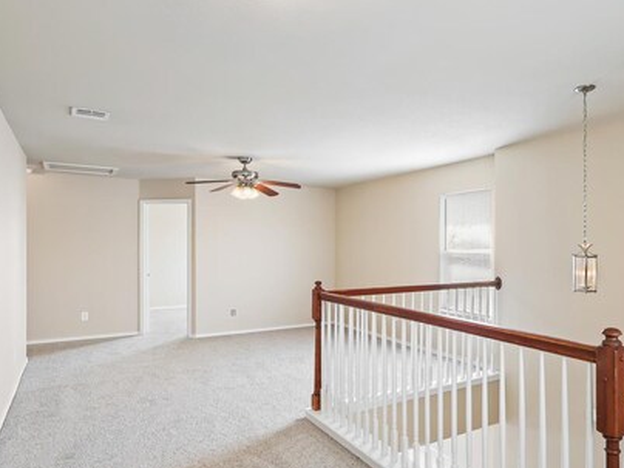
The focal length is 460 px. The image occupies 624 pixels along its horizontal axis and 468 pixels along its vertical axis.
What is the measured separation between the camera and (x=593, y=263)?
9.44 ft

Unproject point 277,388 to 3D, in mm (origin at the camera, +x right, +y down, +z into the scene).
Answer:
(-306, 1474, 4462)

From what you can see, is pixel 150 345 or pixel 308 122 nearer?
pixel 308 122

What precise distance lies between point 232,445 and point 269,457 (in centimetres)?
35

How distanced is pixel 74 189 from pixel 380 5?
5.96 meters

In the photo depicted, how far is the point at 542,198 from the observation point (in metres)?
4.07

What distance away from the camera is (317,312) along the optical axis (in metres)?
3.58

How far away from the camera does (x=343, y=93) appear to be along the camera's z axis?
3136mm

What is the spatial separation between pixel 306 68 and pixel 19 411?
11.8ft

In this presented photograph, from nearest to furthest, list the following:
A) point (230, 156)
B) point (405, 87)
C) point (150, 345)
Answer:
1. point (405, 87)
2. point (230, 156)
3. point (150, 345)

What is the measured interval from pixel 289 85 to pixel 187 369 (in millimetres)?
3500

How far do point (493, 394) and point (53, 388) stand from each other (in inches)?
163

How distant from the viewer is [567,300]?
3790 mm

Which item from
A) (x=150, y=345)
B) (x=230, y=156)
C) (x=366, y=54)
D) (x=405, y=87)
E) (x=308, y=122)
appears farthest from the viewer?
(x=150, y=345)

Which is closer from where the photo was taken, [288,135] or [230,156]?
[288,135]

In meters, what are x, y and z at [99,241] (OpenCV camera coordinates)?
(-2.89, 0.12, 7.00)

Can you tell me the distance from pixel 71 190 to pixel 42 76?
4.03 meters

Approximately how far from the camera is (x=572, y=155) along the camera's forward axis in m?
3.82

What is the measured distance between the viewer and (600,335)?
3.49 metres

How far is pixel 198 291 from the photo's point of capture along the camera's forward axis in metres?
7.05

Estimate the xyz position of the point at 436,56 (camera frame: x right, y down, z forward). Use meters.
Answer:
(0.68, -0.96, 2.47)

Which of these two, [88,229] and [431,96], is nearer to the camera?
[431,96]

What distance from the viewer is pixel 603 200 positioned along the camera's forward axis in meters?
3.54
